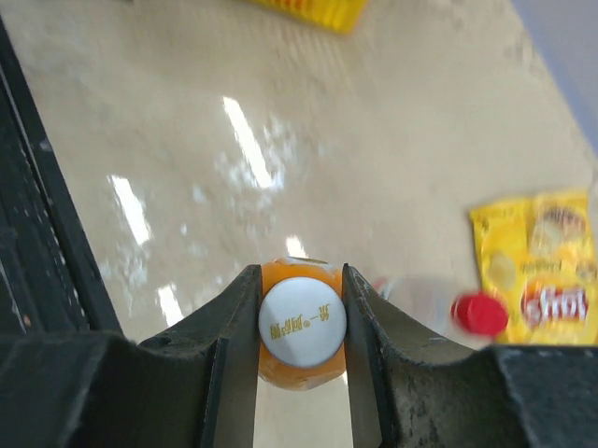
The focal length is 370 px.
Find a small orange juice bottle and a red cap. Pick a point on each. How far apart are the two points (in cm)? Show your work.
Small orange juice bottle: pixel (302, 324), depth ≈ 12.8 cm
Red cap: pixel (480, 315), depth ≈ 24.1 cm
Offset in the image plane ≈ 11.9 cm
Depth offset = 24.1 - 12.8 = 11.3 cm
Distance = sqrt(offset in the image plane^2 + depth offset^2) = sqrt(11.9^2 + 11.3^2) = 16.4 cm
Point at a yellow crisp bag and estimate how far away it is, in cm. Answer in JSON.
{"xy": [534, 242], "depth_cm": 49.4}
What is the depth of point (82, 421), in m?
0.034
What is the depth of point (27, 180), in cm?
43.1
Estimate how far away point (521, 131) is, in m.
0.538
